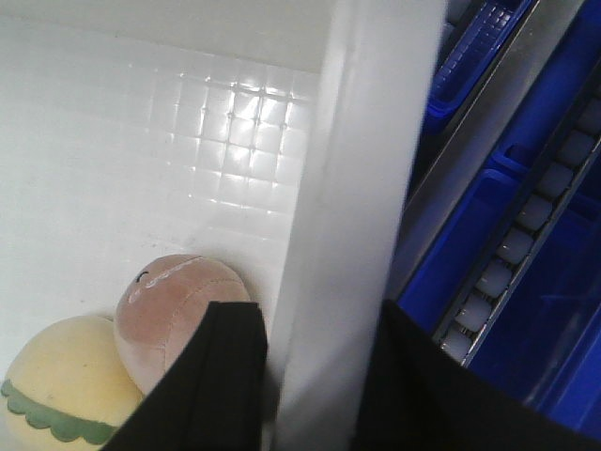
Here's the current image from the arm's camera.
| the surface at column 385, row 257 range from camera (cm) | 7.8 |
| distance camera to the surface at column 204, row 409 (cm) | 7.2 |
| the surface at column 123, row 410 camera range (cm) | 23.2 |
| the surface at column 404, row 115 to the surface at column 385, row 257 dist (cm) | 2.4 |
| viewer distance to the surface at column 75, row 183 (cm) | 30.5 |
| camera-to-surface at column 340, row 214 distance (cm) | 7.7 |
